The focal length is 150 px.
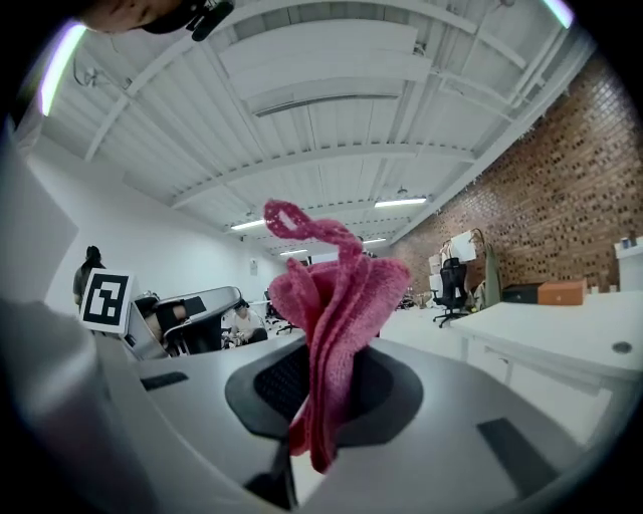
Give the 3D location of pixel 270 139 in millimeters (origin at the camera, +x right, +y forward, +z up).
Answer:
(-725, 1645, 1570)

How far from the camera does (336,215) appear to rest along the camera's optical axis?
4.290 metres

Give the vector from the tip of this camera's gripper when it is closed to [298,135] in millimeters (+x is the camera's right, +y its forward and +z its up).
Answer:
(-344, 1559, 1669)

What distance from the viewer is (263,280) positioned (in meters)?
5.726

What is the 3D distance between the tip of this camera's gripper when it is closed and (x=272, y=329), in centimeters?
414.3

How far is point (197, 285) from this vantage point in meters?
2.696

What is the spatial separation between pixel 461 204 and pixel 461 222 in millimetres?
382

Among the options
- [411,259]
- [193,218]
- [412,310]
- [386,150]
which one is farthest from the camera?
[411,259]

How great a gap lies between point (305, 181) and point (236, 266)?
331.1 cm

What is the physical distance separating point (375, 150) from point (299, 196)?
71.10 inches

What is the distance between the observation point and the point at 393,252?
6.719m

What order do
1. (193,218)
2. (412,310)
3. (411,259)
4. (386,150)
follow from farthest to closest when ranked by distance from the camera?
(411,259) → (412,310) → (193,218) → (386,150)

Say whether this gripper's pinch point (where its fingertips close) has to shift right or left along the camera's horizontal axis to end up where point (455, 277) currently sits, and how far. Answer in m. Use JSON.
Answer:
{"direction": "right", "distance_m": 2.175}

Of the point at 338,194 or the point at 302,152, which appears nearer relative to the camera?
the point at 302,152

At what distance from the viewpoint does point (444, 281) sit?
7.008 ft

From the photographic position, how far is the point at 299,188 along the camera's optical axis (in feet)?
9.374

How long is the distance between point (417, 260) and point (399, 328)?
9.659 feet

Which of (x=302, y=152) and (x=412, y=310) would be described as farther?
(x=412, y=310)

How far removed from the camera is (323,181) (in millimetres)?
2732

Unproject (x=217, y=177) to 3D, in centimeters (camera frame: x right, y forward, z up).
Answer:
(-181.3, 205.3, 134.6)

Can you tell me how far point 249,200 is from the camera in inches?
116.00

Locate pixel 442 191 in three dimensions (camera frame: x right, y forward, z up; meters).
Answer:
(2.924, 3.052, 1.650)

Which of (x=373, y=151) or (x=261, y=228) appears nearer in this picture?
(x=373, y=151)

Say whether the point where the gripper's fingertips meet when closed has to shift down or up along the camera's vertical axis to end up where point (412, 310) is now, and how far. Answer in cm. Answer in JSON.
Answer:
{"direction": "down", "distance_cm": 142.9}

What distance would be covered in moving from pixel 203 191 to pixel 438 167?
4.389m

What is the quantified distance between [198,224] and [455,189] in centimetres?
582.5

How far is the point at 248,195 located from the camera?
275.9 centimetres
